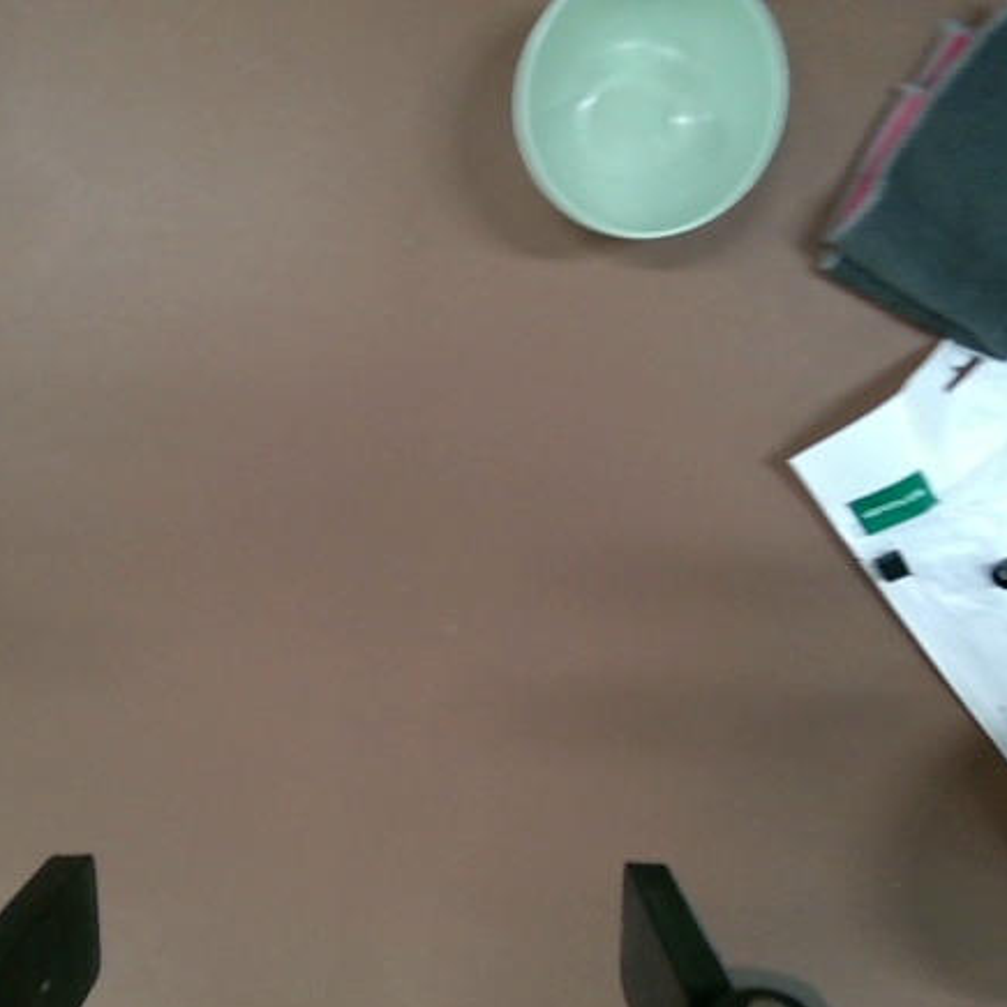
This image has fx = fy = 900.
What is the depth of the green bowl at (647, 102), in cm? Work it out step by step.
Actual span ≈ 12.5 cm
Edge pixels: (513, 118), (784, 118)
Span in pixels = 784 - 513 = 271 px
Distance = focal length · actual span / span in pixels = 900 · 12.5 / 271 = 41.5 cm
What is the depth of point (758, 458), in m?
0.495
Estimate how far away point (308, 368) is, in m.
0.489
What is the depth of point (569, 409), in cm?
49.1
